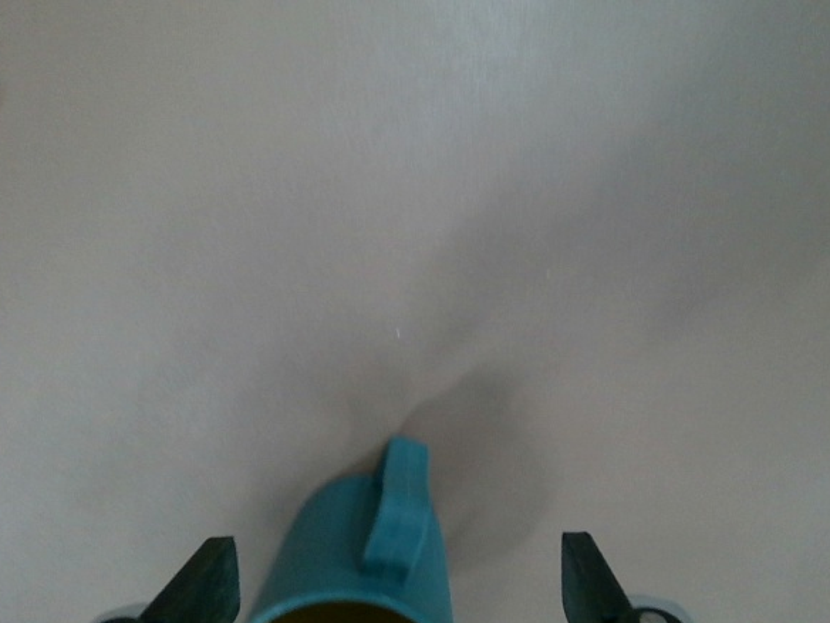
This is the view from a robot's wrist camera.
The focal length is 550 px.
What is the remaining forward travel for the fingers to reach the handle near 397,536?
1.2 cm
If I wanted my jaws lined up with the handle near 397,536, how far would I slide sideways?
left 0.2 cm
